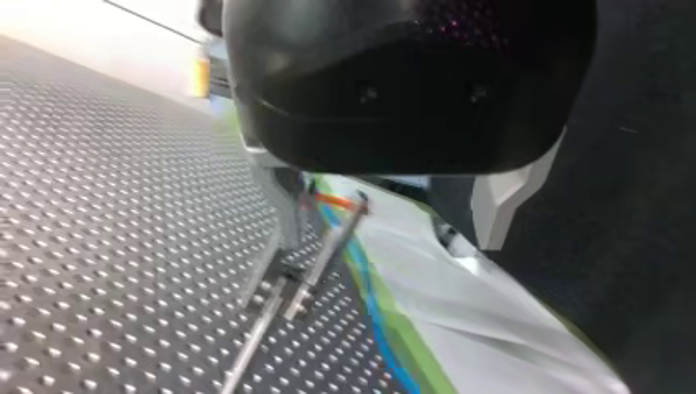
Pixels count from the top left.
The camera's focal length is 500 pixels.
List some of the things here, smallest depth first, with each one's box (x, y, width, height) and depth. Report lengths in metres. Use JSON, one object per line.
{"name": "silver metal rod", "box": [284, 194, 84, 126], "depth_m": 0.205}
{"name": "silver metal rod", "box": [220, 277, 67, 117], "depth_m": 0.225}
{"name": "green tape strip", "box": [315, 176, 141, 218], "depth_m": 0.466}
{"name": "blue cable", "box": [320, 204, 100, 190], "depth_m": 0.484}
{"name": "white plastic sheet", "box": [323, 176, 306, 218], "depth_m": 0.580}

